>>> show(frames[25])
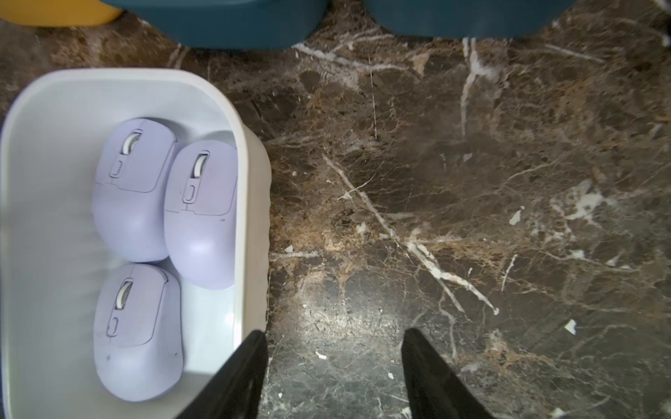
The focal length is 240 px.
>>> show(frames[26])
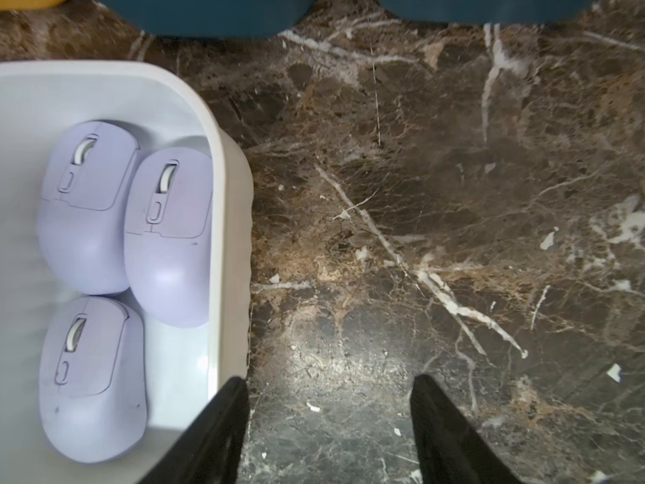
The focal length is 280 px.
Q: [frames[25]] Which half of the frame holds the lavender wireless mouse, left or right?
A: Left.
